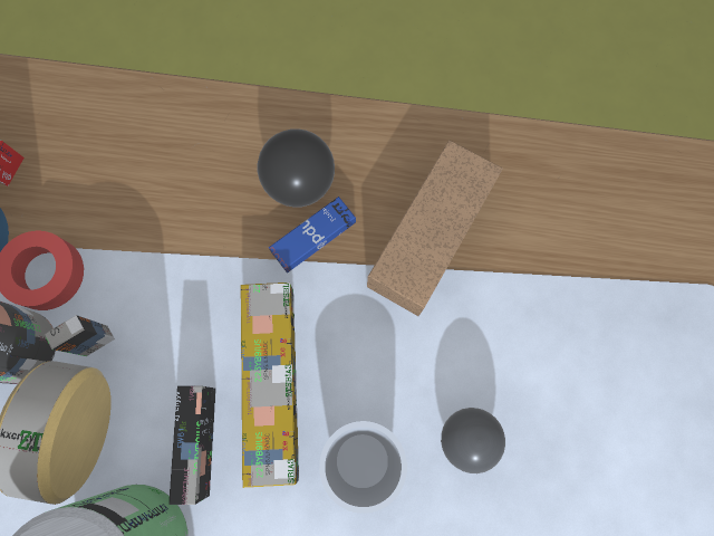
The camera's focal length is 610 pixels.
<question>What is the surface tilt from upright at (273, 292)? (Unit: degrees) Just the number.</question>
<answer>90</answer>
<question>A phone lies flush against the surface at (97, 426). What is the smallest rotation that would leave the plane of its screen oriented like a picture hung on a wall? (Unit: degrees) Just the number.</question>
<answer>0</answer>
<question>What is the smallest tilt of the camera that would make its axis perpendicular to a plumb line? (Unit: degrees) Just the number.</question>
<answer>77</answer>
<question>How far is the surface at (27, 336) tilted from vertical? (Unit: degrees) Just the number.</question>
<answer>0</answer>
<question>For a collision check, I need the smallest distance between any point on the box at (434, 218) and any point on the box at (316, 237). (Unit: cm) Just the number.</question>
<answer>3.2</answer>
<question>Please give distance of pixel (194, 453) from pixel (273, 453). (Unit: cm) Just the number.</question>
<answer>5.0</answer>
